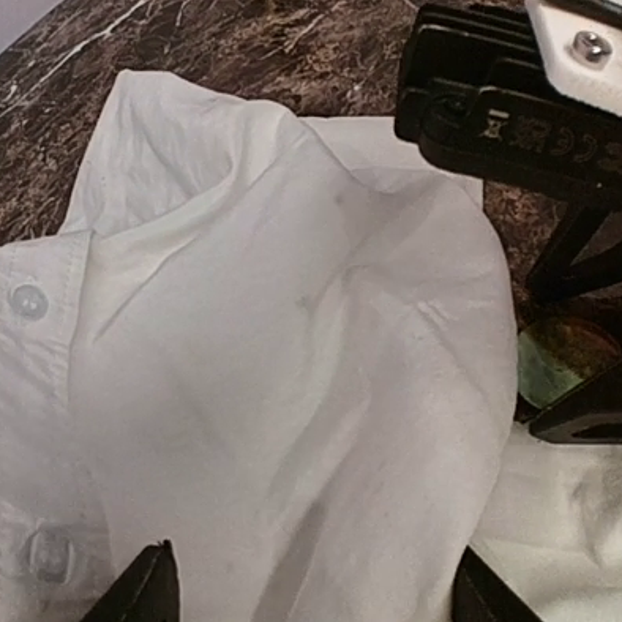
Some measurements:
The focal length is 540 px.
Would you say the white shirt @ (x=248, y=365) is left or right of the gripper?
Left for the white shirt @ (x=248, y=365).
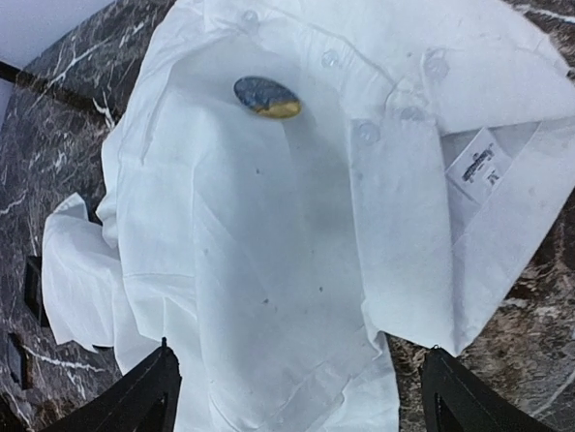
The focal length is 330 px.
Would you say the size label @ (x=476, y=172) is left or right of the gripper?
Right for the size label @ (x=476, y=172).
